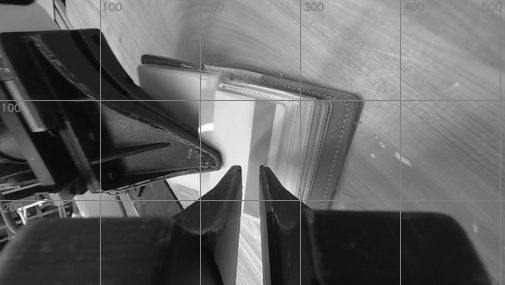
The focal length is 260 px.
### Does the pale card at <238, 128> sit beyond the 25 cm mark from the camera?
no

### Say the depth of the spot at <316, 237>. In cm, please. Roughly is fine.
It's roughly 3 cm from the lens.

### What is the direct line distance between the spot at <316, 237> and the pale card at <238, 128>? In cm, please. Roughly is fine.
Looks like 13 cm.

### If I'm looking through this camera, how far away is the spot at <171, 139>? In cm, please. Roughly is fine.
I'd estimate 16 cm.

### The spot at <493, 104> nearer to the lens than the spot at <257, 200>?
yes

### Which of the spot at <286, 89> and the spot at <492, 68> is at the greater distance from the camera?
The spot at <286, 89> is the farther one.

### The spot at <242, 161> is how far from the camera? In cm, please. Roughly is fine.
The camera is 16 cm from the spot at <242, 161>.

